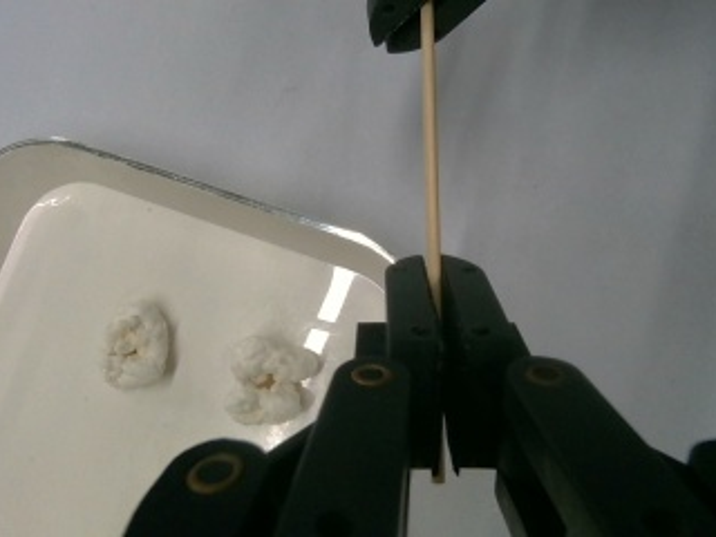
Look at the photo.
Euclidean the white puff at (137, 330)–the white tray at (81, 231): 4 cm
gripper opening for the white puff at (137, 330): 2 cm
